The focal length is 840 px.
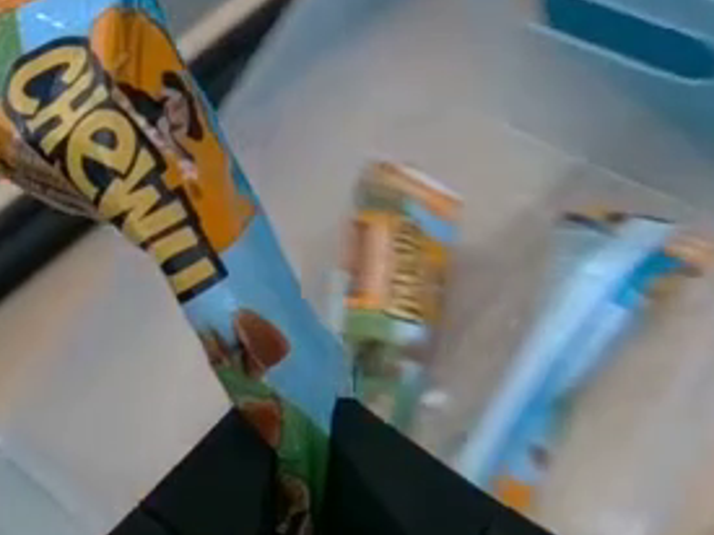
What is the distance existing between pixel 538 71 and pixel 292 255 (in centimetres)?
10.0

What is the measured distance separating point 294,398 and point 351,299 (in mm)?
161

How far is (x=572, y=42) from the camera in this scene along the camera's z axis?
0.262 m

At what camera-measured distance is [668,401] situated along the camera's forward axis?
261 millimetres

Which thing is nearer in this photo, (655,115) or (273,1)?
(655,115)

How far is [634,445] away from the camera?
257 millimetres

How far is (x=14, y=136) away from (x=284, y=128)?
226 mm

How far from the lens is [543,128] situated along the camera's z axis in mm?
296

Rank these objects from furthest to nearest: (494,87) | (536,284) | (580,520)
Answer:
(494,87)
(536,284)
(580,520)

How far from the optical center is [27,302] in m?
0.291

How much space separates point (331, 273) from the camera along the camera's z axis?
283mm

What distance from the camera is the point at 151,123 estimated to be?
0.088m

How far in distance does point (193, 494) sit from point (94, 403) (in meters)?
0.203

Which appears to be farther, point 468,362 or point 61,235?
point 61,235

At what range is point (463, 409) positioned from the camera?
10.05 inches

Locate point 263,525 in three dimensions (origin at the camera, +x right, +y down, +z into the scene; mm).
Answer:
(-8, 23, 73)

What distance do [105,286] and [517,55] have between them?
0.158m

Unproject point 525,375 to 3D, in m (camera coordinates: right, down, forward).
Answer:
(0.045, 0.030, 0.241)

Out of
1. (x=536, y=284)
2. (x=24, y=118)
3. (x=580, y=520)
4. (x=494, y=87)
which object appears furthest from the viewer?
(x=494, y=87)

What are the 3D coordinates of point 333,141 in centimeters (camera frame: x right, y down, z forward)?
(-1.0, -4.5, 30.5)

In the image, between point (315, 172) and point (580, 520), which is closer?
point (580, 520)

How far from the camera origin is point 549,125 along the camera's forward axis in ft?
0.971
